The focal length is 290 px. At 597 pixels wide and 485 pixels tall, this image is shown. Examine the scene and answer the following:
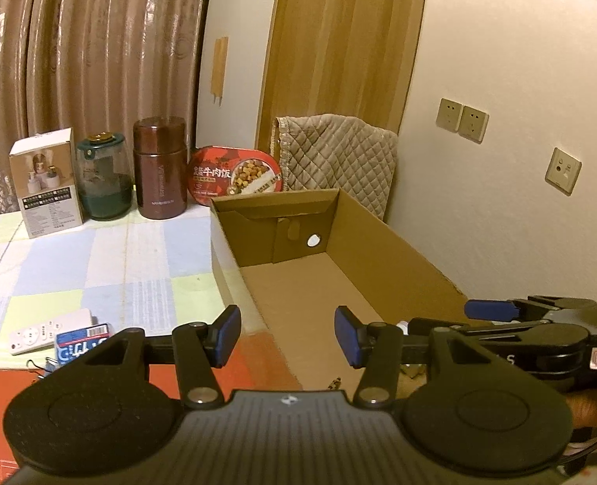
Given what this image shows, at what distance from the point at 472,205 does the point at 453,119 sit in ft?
0.846

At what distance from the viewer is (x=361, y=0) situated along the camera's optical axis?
57.4 centimetres

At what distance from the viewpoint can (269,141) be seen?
0.706 metres

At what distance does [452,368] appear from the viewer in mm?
66

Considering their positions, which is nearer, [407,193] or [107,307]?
[107,307]

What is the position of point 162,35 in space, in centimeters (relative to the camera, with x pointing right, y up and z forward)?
(-62.4, 96.3, 99.4)

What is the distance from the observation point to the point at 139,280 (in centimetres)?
39.9

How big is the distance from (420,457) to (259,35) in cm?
79.5

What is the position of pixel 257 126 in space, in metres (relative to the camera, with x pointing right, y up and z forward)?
(-0.102, 0.289, 0.686)

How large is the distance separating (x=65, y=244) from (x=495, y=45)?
1.122 m

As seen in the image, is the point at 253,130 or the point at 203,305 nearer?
the point at 203,305

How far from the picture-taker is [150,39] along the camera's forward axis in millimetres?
954

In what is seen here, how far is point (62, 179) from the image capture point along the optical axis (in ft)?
1.328

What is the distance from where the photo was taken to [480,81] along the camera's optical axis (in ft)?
1.978

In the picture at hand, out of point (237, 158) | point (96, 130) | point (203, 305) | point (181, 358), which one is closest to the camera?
point (181, 358)

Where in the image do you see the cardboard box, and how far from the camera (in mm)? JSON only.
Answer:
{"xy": [379, 241], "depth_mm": 402}

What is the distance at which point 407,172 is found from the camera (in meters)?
0.918

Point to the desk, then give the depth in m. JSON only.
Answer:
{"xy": [113, 266], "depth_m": 0.410}

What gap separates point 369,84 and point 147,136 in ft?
2.047
